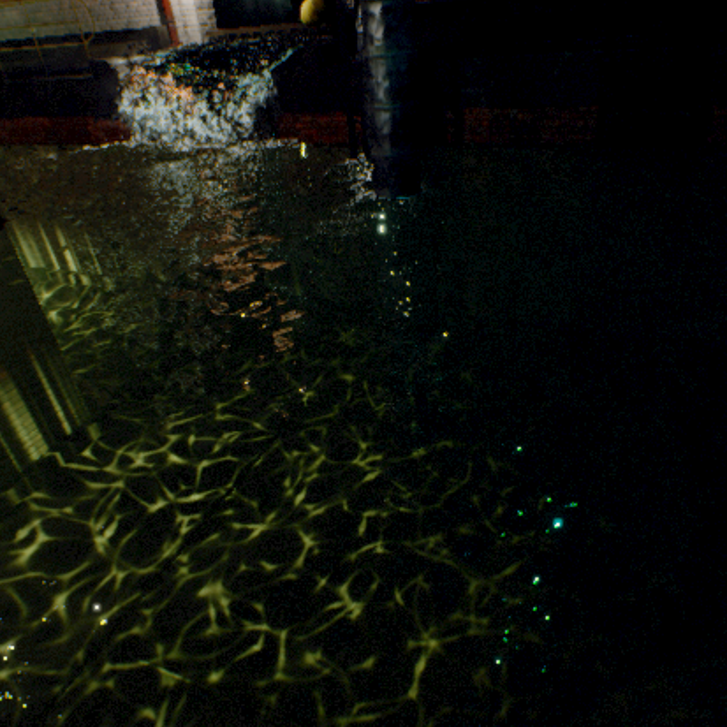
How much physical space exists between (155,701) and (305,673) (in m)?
1.61

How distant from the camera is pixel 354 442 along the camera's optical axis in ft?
30.9

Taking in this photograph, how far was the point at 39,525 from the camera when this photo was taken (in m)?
7.58

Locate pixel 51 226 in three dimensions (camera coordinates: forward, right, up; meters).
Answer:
(14.10, -7.62, 3.31)

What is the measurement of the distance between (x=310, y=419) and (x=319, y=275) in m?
3.29

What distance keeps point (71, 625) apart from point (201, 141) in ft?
28.5

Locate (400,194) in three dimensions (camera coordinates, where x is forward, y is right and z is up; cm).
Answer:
(691, 44, 202)

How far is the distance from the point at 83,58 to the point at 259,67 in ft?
13.6

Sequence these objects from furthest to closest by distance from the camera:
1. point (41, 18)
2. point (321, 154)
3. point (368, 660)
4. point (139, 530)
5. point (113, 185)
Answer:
point (41, 18) > point (113, 185) > point (321, 154) > point (139, 530) > point (368, 660)

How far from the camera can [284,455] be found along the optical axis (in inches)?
362

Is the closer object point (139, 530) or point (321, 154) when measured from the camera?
point (139, 530)

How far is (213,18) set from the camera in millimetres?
12860

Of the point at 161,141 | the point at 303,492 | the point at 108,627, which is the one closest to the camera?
the point at 108,627

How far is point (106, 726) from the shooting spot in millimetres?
5796

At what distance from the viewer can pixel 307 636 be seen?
6535 mm

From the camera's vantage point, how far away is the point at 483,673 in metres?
5.92

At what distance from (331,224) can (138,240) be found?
5.09m

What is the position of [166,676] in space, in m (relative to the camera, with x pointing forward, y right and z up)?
(6.12, -2.20, -3.49)

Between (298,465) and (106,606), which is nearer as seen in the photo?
(106,606)

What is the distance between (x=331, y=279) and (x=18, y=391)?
5962 mm

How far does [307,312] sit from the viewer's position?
12.0m

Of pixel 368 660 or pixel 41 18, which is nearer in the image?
pixel 368 660

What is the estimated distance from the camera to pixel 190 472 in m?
8.75
